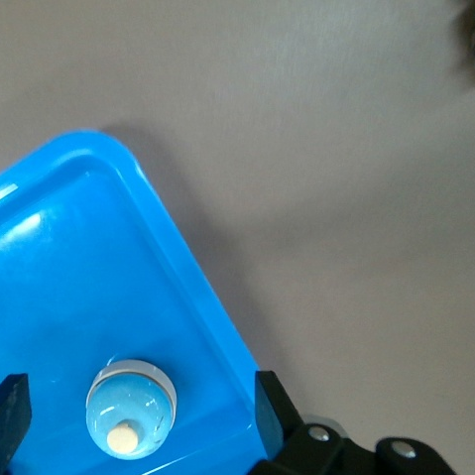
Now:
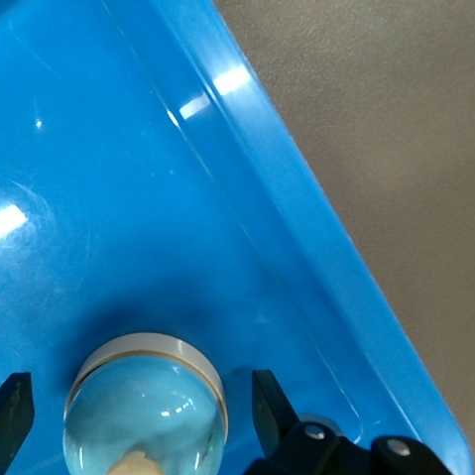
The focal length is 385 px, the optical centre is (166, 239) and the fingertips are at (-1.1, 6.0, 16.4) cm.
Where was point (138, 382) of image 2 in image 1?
[126, 388]
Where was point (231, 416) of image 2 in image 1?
[179, 409]
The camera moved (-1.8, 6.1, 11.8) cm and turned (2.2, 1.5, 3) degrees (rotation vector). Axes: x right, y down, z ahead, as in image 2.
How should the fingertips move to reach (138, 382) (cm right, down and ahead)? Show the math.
Same point in image 1: (126, 388)
Lens distortion: small
With the camera's turn undone = (126, 388) rotated by (-2.2, -1.5, -3) degrees = (123, 408)
Disparity in y = 408 - 382 = 26 px
Pixels from centre = 408 - 239 = 169 px
Depth = (focal length * move down - pixels from centre * move ahead) / disparity = (385 * 6.1 - 169 * 11.8) / 26 = (2348.5 - 1994.2) / 26 = 354.3 / 26 = 13.6 cm
Right of the camera = (x - centre x) * depth / focal length = (138 - 166) * 13.6 / 385 = -1.0 cm
Down from the camera = (y - centre y) * depth / focal length = (382 - 239) * 13.6 / 385 = 5.1 cm
Offset = (right, down, depth) - fingertips = (-1.0, 5.1, 13.6) - (-1.1, 6.0, 16.4) = (0.1, -0.9, -2.8) cm
Would the fingertips close on that exact spot? maybe
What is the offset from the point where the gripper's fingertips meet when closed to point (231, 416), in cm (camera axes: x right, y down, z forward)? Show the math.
Same point in image 1: (179, 409)
Lens distortion: small
With the camera's turn undone = (179, 409) rotated by (-2.2, -1.5, -3) degrees = (178, 426)
Disparity in x = 178 - 231 = -53 px
Pixels from centre = 178 - 166 = 12 px
Depth = (focal length * move right - pixels from centre * move ahead) / disparity = (385 * (-1.8) - 12 * 11.8) / (-53) = (-693 - 141.6) / (-53) = -834.6 / (-53) = 15.7 cm
Right of the camera = (x - centre x) * depth / focal length = (231 - 166) * 15.7 / 385 = 2.7 cm
Down from the camera = (y - centre y) * depth / focal length = (416 - 239) * 15.7 / 385 = 7.2 cm
Offset = (right, down, depth) - fingertips = (2.7, 7.2, 15.7) - (-1.1, 6.0, 16.4) = (3.8, 1.2, -0.7) cm
Would the fingertips close on that exact spot? maybe
